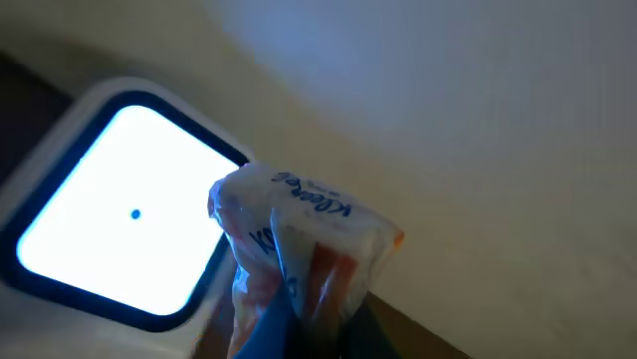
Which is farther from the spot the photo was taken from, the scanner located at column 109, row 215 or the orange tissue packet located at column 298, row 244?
I think the scanner.

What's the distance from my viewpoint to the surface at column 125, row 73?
The surface at column 125, row 73 sits about 19.8 centimeters away.

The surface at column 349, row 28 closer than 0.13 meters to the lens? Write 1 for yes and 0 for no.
0

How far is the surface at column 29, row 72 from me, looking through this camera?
Roughly 19.5 centimeters.

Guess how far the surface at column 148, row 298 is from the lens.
Approximately 13.1 centimeters.

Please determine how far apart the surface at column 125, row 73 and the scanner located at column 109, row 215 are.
11.2 centimeters

